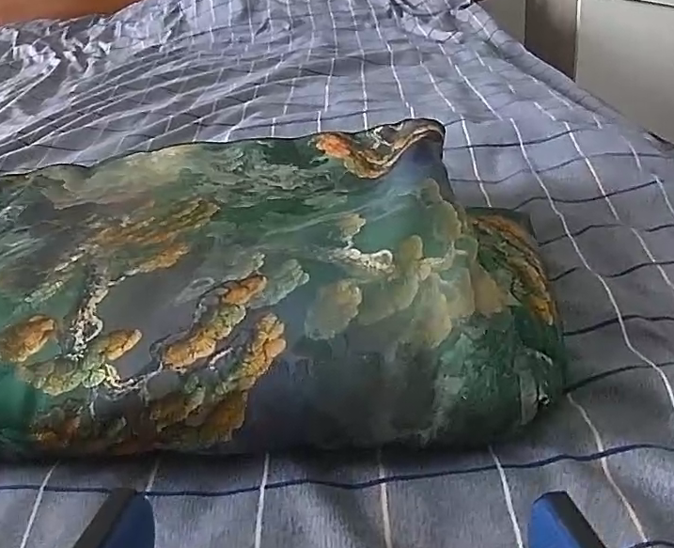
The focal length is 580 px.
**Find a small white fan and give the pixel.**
can't see any small white fan

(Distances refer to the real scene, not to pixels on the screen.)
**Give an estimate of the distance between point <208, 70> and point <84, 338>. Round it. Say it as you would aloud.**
eighty-four centimetres

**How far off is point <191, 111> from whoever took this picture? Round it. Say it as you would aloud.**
seventy-three centimetres

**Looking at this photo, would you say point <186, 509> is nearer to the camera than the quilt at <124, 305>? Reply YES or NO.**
YES

